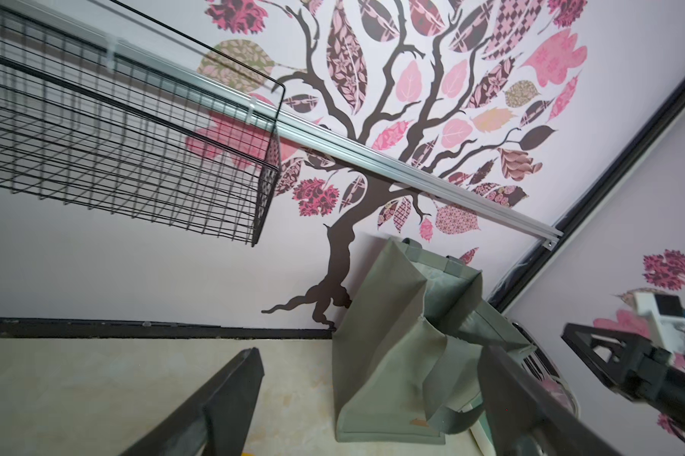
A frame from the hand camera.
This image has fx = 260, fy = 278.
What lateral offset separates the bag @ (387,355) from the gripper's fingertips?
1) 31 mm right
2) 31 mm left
1
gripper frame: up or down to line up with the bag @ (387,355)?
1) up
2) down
2
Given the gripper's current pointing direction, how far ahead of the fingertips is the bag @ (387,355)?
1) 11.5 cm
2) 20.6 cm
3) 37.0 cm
2
